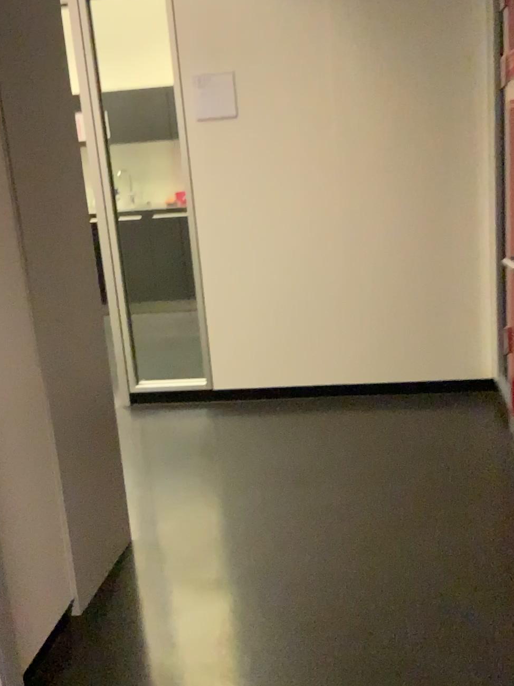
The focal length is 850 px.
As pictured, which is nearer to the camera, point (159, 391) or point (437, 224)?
point (437, 224)

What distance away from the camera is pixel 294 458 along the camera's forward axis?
12.1 ft

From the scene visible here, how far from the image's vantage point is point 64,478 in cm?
254

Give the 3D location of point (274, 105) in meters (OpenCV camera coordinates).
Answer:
(0.09, -1.18, 4.20)

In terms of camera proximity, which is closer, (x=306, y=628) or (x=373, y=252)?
(x=306, y=628)

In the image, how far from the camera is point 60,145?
258 centimetres

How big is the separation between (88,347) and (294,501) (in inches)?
40.9

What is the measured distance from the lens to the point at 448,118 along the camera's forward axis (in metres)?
4.09

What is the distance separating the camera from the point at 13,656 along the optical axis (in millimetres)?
1976

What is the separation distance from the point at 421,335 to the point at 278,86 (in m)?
1.45

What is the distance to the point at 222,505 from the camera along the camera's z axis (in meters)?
3.27

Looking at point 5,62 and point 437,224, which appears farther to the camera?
point 437,224

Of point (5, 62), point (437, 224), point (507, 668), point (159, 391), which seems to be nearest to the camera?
point (507, 668)

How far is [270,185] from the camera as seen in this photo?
14.1 feet

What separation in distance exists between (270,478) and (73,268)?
1333mm

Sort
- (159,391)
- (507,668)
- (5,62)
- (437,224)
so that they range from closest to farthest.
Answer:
1. (507,668)
2. (5,62)
3. (437,224)
4. (159,391)

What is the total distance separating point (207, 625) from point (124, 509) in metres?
0.69

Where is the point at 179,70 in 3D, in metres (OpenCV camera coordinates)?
(-0.38, -1.36, 4.22)

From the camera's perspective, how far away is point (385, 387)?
445 cm

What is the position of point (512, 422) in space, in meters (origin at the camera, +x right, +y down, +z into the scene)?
(1.05, 0.33, 3.48)

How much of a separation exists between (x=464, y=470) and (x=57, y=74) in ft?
6.97

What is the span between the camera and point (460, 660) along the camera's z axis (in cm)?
219

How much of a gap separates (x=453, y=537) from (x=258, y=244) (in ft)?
6.67
